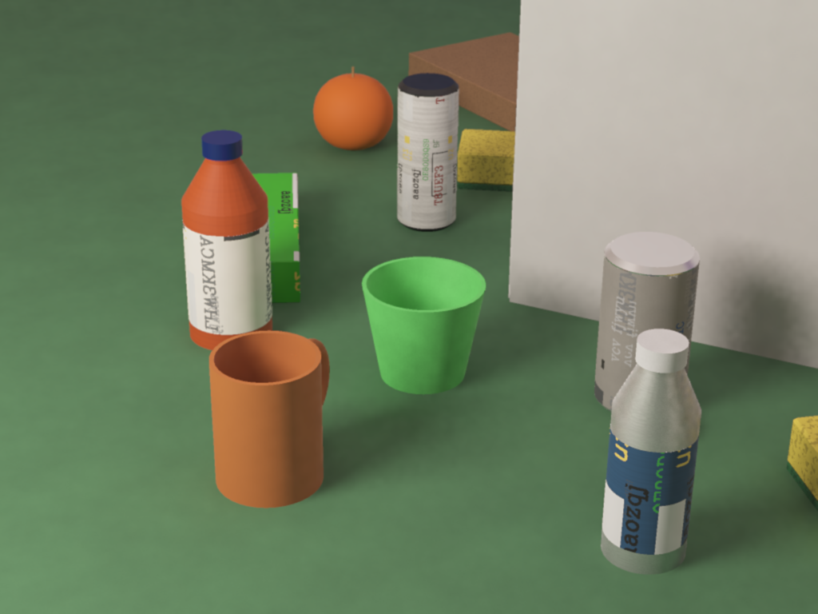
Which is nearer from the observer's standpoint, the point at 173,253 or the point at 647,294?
the point at 647,294

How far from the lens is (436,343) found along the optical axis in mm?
1119

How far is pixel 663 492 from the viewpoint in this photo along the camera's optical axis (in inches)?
36.58

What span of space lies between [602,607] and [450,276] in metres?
0.33

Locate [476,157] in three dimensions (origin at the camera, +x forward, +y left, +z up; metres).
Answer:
(1.472, -0.064, 0.141)

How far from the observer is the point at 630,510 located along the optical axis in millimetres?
940

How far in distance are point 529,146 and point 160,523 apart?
42.3cm

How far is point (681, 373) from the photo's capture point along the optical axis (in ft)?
2.99

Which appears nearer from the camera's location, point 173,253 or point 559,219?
point 559,219

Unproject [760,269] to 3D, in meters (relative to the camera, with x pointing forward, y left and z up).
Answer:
(1.173, -0.264, 0.029)

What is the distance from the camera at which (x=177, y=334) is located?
122.6 cm

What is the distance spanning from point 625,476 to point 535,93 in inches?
14.67

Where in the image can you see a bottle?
(652,459)

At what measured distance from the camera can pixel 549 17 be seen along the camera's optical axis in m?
1.16

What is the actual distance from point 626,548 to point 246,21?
1.18 meters

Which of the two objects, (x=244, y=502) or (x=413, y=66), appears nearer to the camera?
(x=244, y=502)

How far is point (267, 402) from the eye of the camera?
98.0cm

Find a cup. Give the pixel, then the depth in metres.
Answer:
(423,336), 1.114 metres

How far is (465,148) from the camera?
148.1 centimetres
